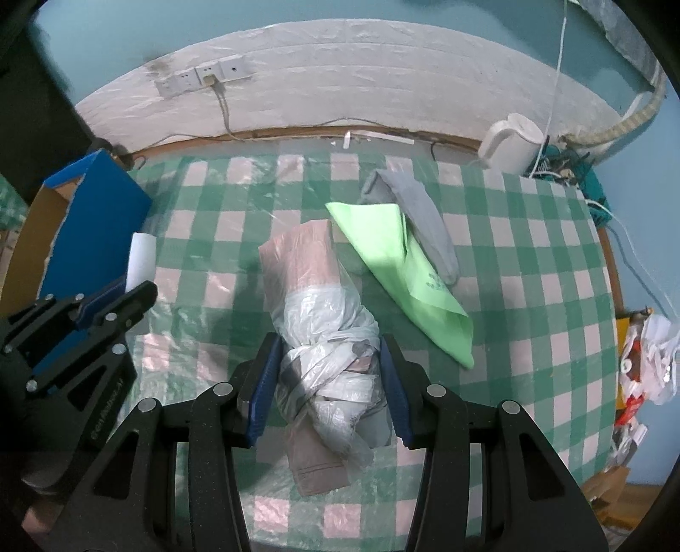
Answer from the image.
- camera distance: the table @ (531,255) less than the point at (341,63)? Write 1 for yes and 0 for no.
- 1
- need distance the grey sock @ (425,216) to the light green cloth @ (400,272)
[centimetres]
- roughly 5.5 centimetres
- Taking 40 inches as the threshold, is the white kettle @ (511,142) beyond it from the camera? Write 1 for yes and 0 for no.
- 0
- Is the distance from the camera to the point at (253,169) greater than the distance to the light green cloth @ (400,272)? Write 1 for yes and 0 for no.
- 1
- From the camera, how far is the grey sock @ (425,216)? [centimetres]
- roughly 21.9 centimetres
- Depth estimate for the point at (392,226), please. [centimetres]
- roughly 22.7 centimetres
